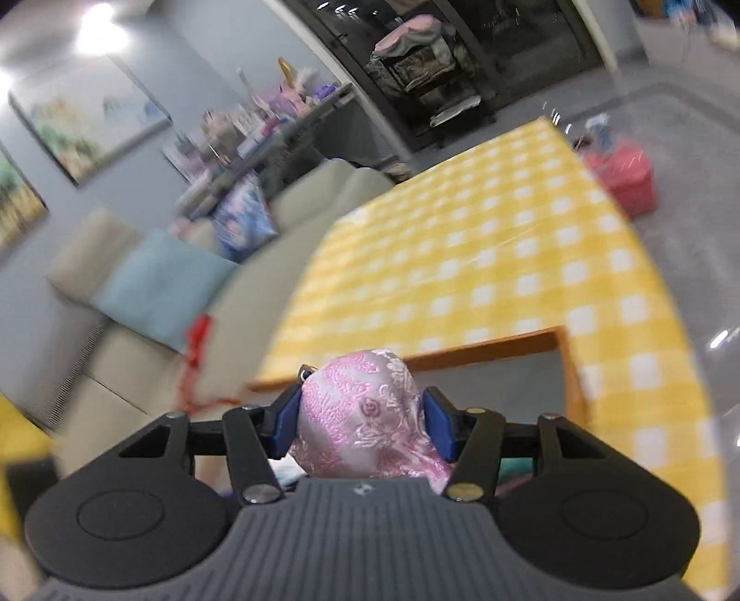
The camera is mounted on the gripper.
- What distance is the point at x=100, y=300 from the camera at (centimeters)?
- It's 105.7 cm away.
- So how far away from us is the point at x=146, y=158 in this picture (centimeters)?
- That's 146.9 cm.
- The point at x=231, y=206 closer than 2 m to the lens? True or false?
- True.
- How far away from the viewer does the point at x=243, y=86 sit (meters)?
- Roughly 2.067 m.
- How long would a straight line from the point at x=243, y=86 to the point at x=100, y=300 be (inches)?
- That's roughly 75.7 in.
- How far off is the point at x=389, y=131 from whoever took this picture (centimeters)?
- That's 222.0 cm.
